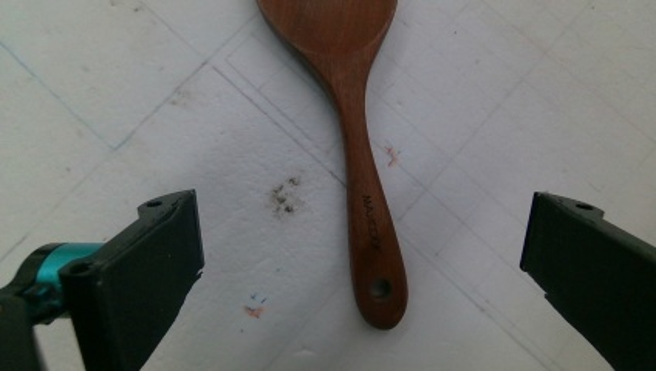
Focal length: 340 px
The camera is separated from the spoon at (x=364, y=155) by 6in.
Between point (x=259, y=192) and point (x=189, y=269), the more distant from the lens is point (x=259, y=192).
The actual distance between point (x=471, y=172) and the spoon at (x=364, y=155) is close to 2in.
